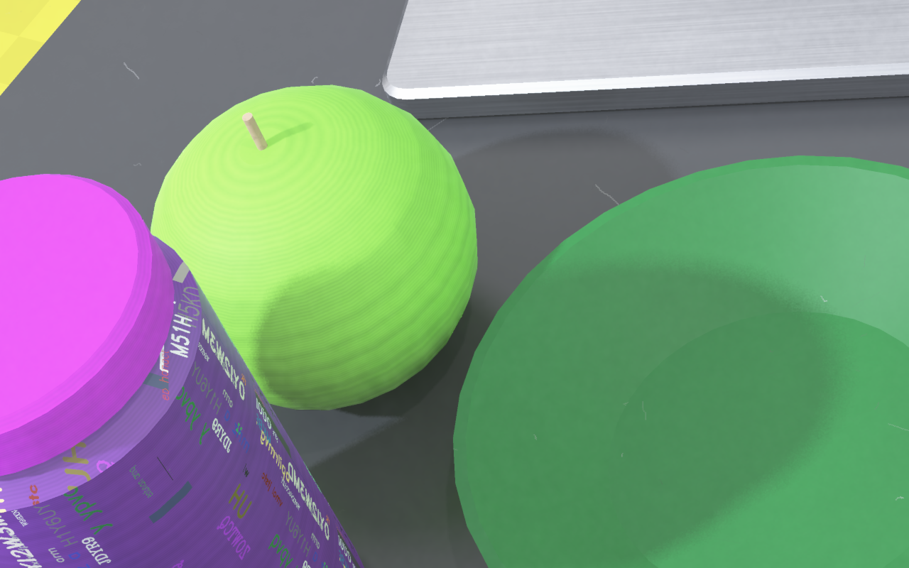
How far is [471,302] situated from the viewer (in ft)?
1.752

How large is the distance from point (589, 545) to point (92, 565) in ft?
0.395

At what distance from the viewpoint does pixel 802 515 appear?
1.515ft

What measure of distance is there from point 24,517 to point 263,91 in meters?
0.246

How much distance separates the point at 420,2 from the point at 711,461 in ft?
0.600

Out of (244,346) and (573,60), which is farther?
(573,60)

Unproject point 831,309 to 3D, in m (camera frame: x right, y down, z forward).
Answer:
(0.090, 0.006, 0.495)

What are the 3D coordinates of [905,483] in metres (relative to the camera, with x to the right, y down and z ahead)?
(0.100, 0.044, 0.460)

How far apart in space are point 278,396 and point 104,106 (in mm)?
166

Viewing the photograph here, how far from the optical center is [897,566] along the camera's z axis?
44.5 cm

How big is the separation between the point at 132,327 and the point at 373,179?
0.111 metres

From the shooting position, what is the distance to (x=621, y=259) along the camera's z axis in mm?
504

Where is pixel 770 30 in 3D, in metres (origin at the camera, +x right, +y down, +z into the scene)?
(0.083, -0.067, 0.549)

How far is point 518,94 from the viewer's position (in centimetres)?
56.3

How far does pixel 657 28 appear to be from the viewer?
56.1 centimetres

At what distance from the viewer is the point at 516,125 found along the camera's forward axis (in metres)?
0.570

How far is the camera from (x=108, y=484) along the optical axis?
38.6 centimetres

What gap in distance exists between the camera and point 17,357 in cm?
37.9

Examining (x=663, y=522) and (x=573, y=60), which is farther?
(x=573, y=60)

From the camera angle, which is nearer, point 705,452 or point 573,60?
point 705,452

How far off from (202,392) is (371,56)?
22.6 cm
